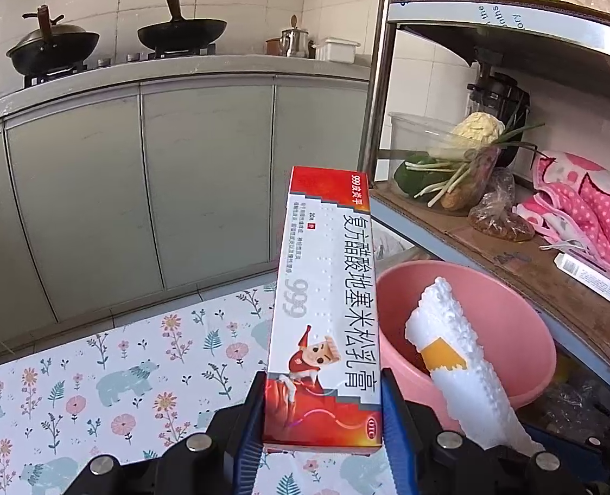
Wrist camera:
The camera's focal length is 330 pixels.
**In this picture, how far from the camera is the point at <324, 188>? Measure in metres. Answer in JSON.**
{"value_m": 0.169}

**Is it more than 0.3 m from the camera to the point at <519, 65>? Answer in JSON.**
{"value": true}

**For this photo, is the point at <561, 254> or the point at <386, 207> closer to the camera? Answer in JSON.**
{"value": "point at <561, 254>"}

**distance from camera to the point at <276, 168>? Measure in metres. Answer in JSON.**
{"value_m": 1.070}

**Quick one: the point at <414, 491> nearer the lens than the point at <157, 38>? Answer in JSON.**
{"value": true}

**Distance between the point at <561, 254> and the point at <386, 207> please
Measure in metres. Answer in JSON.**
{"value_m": 0.326}

